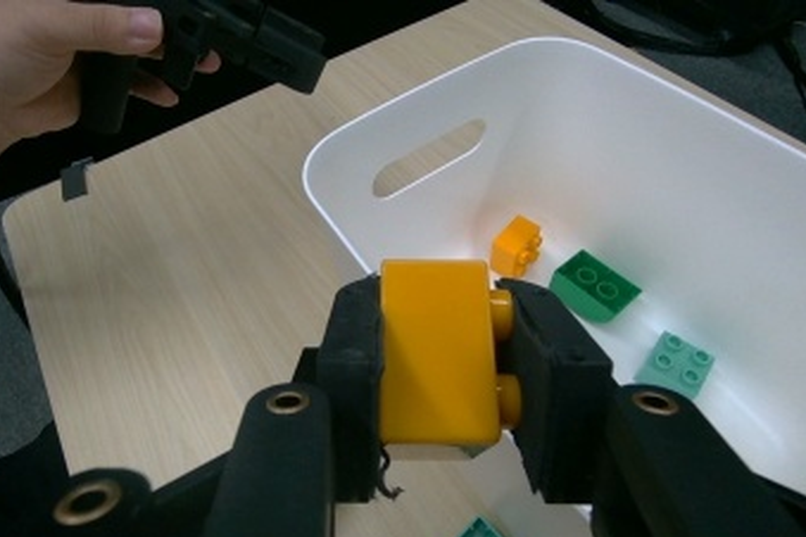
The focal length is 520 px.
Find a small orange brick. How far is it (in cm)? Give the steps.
Pixel: (517, 245)
Edge pixels: (498, 274), (533, 221)
Size in the image = √((533 - 498)² + (274 - 221)²) = 64 px
Actual size ≈ 4.3 cm
Distance from the camera = focal length × actual size / size in the image = 520 × 4.3 / 64 = 34.9 cm
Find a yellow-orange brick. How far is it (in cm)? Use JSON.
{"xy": [436, 355], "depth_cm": 9.1}
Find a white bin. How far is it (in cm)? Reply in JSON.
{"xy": [728, 155], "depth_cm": 24.7}
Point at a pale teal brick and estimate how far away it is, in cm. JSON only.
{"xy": [676, 362], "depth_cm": 30.0}
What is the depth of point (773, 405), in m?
0.285
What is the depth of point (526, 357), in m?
0.085
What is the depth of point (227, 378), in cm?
34.6
